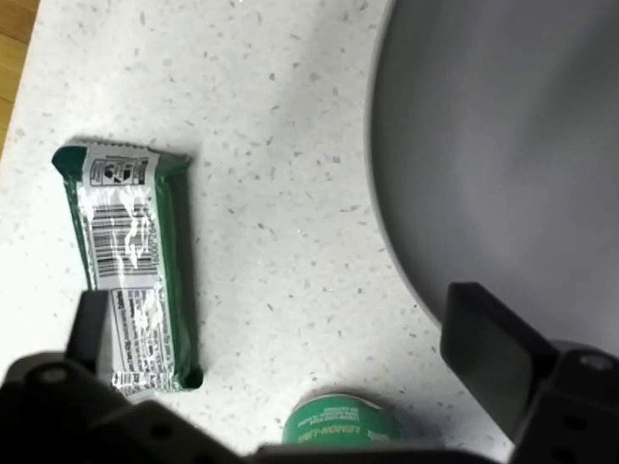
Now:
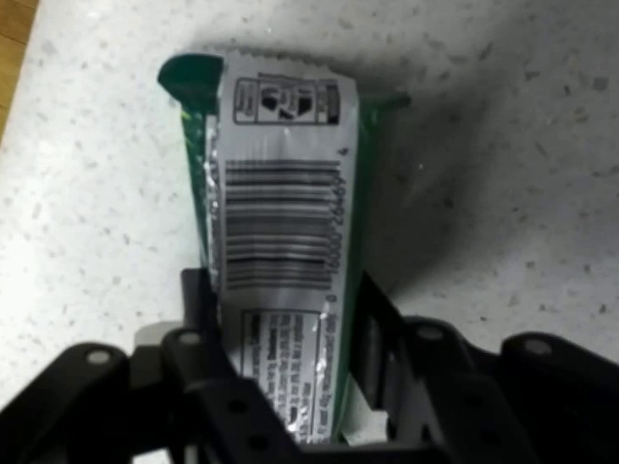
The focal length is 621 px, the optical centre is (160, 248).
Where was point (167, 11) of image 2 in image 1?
[88, 113]
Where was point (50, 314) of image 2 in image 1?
[27, 291]
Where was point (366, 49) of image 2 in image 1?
[203, 137]
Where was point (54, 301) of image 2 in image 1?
[29, 283]
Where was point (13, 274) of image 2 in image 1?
[3, 266]
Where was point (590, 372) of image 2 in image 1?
on the gripper
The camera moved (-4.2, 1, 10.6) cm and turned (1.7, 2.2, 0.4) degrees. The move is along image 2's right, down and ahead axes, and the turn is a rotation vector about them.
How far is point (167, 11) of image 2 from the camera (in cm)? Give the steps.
In image 1: (88, 113)
Lens distortion: small
With the camera's turn undone = (88, 113) rotated by (-1.7, -2.2, -0.4) degrees = (63, 132)
Parallax in y = 132 - 11 = 121 px
Pixels from centre = 132 - 248 = -116 px
Depth = (focal length * move down - pixels from centre * move ahead) / parallax = (621 * 1 - (-116) * 10.6) / 121 = (621 - (-1229.6)) / 121 = 1850.6 / 121 = 15.3 cm
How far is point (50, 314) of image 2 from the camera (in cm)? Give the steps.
In image 1: (27, 291)
Lens distortion: small
With the camera's turn undone = (27, 291) rotated by (-1.7, -2.2, -0.4) degrees = (2, 311)
Parallax in x = 2 - 50 = -48 px
Pixels from centre = 2 - 160 = -158 px
Depth = (focal length * move right - pixels from centre * move ahead) / parallax = (621 * (-4.2) - (-158) * 10.6) / (-48) = (-2608.2 - (-1674.8)) / (-48) = -933.4 / (-48) = 19.4 cm
